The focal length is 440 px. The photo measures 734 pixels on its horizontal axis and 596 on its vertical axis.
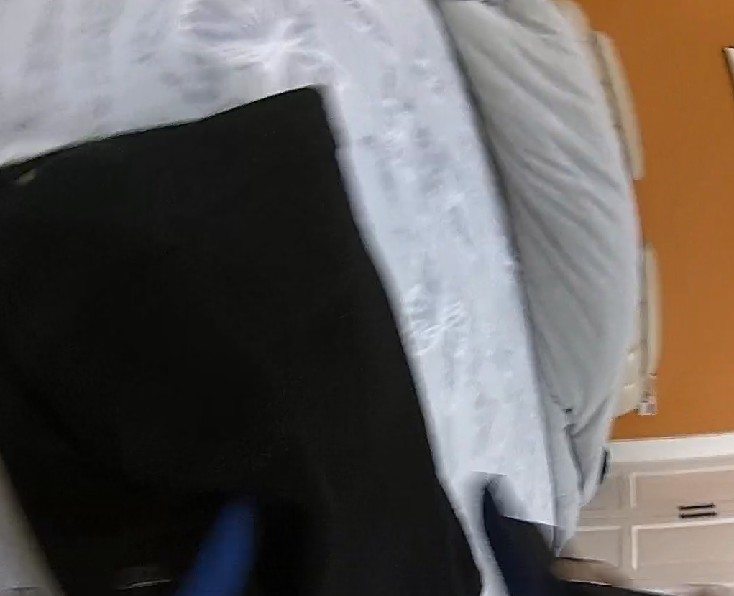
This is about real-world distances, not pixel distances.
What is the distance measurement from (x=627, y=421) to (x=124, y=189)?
2.60 metres

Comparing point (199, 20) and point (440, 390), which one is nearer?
point (199, 20)

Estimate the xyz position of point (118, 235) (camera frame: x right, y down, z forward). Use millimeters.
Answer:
(-67, -19, 108)

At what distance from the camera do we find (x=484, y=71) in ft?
2.19

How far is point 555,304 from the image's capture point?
85.2cm

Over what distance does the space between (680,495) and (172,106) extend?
2.63 m

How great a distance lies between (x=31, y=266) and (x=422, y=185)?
331 millimetres

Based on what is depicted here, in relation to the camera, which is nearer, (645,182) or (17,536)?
(17,536)

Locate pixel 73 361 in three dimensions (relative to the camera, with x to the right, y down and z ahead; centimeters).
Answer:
(-7.3, 1.3, 9.3)

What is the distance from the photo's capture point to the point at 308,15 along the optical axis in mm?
244

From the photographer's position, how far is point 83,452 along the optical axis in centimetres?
9.2

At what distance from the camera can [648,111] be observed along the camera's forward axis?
4.877ft

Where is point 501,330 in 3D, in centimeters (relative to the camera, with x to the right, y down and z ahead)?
(19.0, 4.3, 61.1)

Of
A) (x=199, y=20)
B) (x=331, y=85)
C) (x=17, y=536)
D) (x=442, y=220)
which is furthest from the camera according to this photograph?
(x=442, y=220)

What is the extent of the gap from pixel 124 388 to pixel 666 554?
2.36m

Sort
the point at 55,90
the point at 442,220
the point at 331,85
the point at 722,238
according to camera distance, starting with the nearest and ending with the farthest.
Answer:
1. the point at 55,90
2. the point at 331,85
3. the point at 442,220
4. the point at 722,238

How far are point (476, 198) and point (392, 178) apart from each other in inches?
11.98

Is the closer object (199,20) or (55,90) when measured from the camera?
(55,90)

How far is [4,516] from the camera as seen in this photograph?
0.228 ft

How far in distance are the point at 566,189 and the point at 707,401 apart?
198.6 centimetres

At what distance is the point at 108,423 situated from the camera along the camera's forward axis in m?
0.10

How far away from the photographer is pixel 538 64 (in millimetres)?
658

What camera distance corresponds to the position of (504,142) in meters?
0.74
